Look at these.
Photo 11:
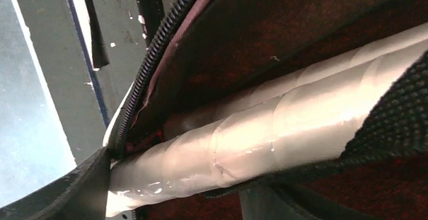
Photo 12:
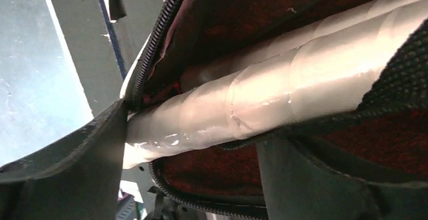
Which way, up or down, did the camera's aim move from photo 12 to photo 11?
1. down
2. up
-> 2. up
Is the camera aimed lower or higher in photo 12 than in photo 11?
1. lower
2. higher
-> 1. lower
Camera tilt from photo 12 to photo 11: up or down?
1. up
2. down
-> 1. up
